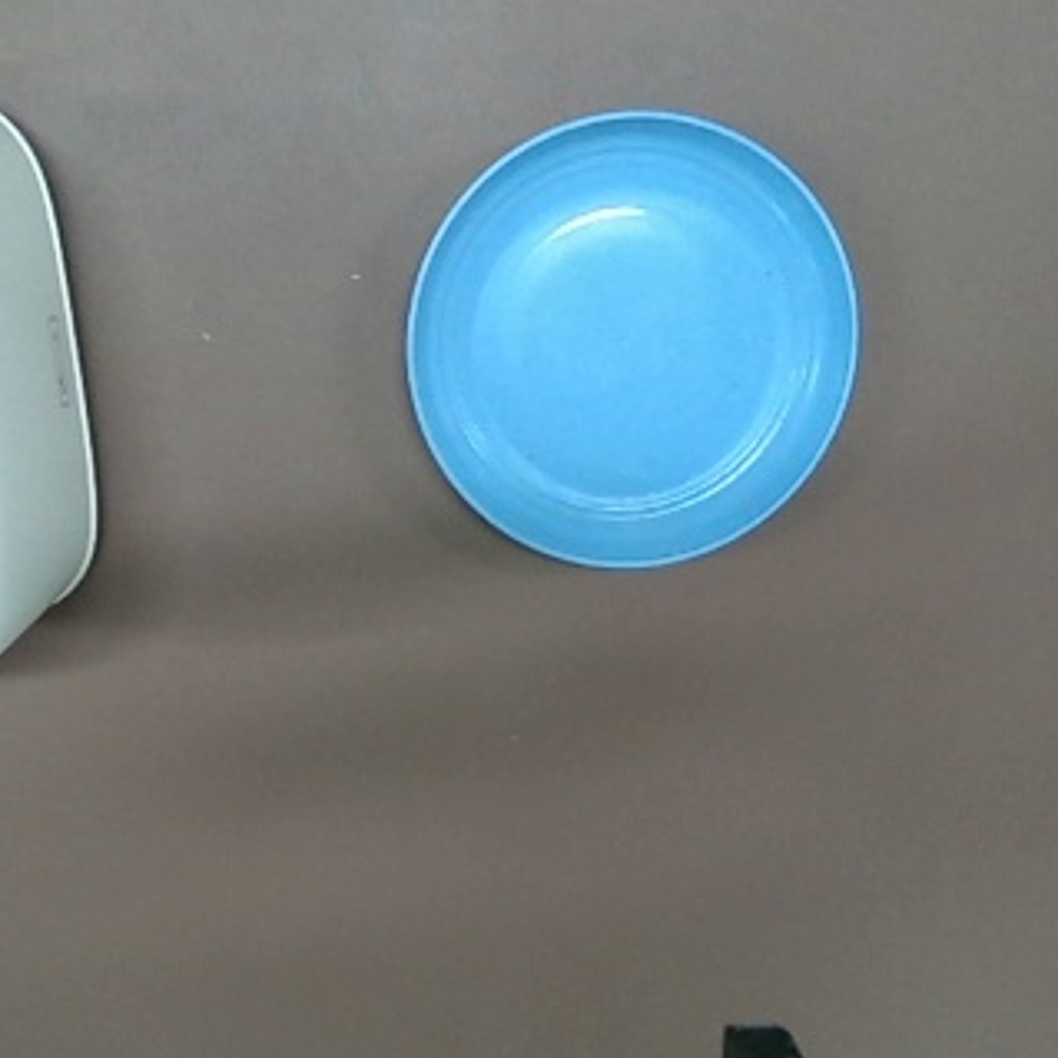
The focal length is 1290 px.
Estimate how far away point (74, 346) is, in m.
0.570
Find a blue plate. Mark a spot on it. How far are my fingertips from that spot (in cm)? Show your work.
Where the fingertips would meet: at (347, 1053), depth ≈ 16.4 cm
Blue plate: at (635, 313), depth ≈ 57.9 cm
Forward = object depth − fingertip depth = 57.9 − 16.4 = 41.5 cm
Right of the fingertips ≈ 10.3 cm
Down from the fingertips ≈ -17.7 cm
Straight-line distance = √(forward² + right² + down²) = √(41.5² + 10.3² + (-17.7)²) = 46.3 cm
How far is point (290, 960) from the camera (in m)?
0.666
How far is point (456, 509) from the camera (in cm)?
60.6
